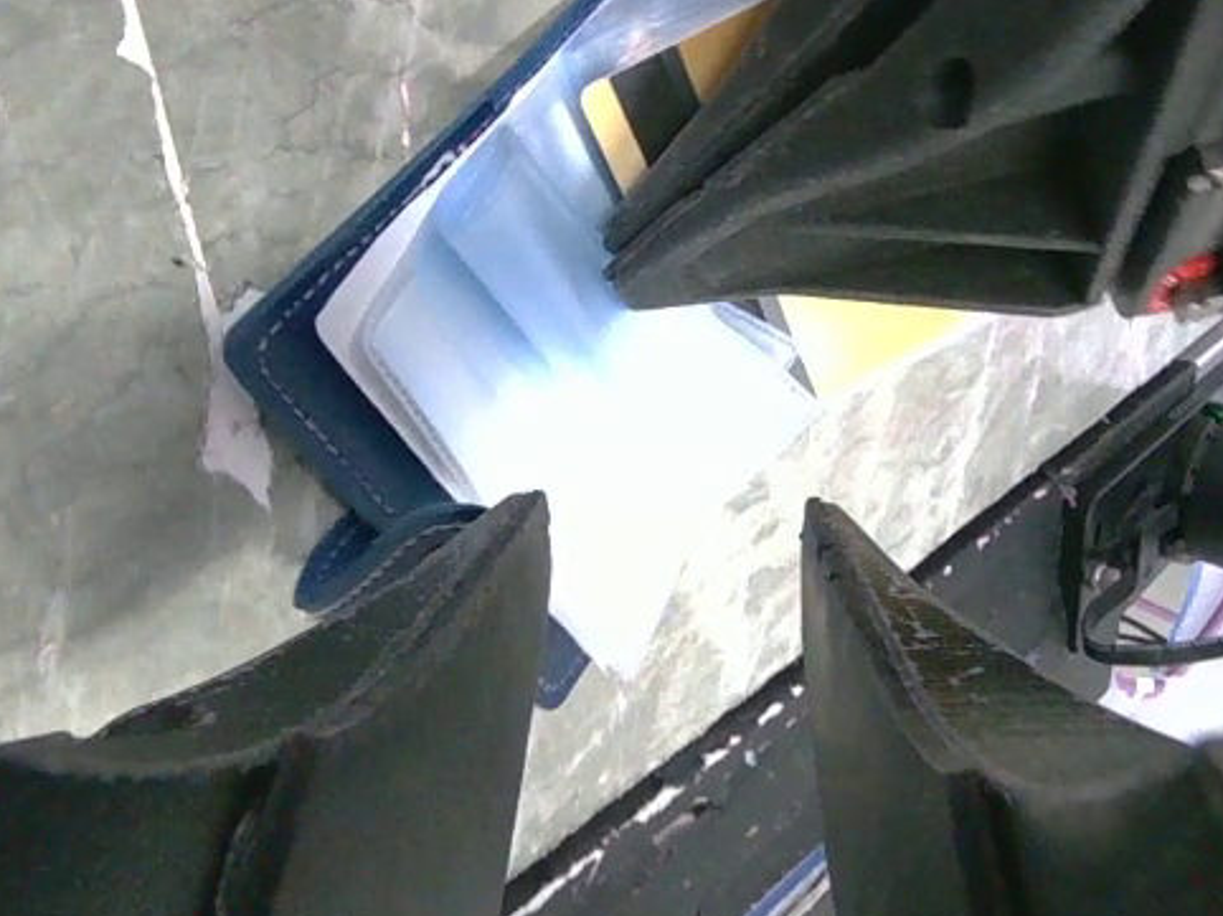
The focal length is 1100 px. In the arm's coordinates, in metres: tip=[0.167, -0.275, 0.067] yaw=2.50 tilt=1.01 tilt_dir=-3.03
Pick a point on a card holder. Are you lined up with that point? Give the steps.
Card holder: at (409, 516)
Where the gripper would land if lowered straight down: (452, 440)
Error right in the image ≈ -0.009 m
Error up in the image ≈ -0.010 m
Image right, in the arm's axes = (cos(yaw), sin(yaw)) = (cos(2.50), sin(2.50)) = (-0.801, 0.598)
Image up, in the arm's axes = (-sin(yaw), cos(yaw)) = (-0.598, -0.801)
Move = error right × image right + error up × image up = -0.009 × (-0.801, 0.598) + (-0.010) × (-0.598, -0.801) = (0.013, 0.003) m
New position = tip + move = (0.167, -0.275) + (0.013, 0.003) = (0.180, -0.272) m
Distance to move = √(0.013² + 0.003²) = 0.013 m
Lined up (within 0.02 m)? 0.013 < 0.02, so yes
